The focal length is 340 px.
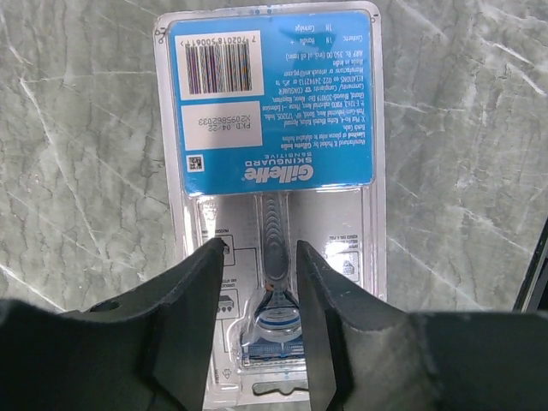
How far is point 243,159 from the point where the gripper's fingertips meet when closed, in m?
0.039

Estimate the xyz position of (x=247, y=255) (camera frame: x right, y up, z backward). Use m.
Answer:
(-0.012, -0.023, -0.160)

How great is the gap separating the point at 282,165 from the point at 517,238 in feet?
0.424

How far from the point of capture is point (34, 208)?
16.3 cm

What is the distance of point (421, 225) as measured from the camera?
0.550 ft

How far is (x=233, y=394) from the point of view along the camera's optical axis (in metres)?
0.176

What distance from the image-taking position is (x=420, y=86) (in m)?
0.157

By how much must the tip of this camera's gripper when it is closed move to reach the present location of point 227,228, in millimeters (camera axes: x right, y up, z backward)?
(-16, 8, -10)

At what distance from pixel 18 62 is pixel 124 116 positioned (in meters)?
0.053

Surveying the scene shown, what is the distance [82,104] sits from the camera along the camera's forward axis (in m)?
0.156

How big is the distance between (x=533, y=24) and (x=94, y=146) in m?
0.213

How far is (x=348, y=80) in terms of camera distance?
13.9cm

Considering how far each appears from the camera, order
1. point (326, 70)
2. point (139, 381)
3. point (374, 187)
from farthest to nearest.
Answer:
point (374, 187) > point (326, 70) > point (139, 381)

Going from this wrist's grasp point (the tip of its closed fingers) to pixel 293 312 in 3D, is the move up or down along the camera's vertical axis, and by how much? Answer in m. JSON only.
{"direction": "down", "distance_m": 0.032}

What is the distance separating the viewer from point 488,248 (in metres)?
0.170

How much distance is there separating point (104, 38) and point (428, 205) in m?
0.173

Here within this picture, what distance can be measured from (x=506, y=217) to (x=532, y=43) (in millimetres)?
83

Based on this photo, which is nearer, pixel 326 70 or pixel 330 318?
pixel 330 318

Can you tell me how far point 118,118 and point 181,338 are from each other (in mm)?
117

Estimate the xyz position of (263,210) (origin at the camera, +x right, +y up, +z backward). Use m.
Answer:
(-0.004, -0.001, -0.155)

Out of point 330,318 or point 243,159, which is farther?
point 243,159

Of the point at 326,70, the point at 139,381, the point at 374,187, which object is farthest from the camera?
the point at 374,187

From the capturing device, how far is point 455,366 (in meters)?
0.030

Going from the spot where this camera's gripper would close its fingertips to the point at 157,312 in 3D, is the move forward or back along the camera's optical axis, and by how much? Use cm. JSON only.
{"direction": "back", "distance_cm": 8.0}

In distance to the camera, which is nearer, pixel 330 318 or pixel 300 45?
pixel 330 318

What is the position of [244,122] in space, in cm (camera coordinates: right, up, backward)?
(-1.2, 3.5, -13.9)

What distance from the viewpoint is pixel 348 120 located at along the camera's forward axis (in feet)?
0.443
